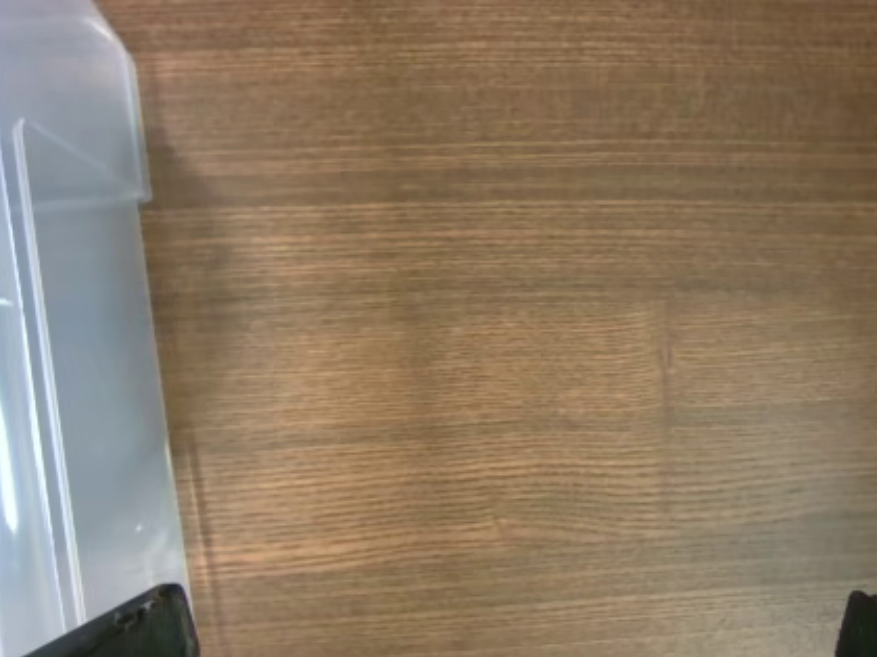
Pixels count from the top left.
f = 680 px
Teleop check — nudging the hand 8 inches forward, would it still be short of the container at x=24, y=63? no
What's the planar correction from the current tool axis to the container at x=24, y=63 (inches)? left: 5.0 inches, up: 2.8 inches
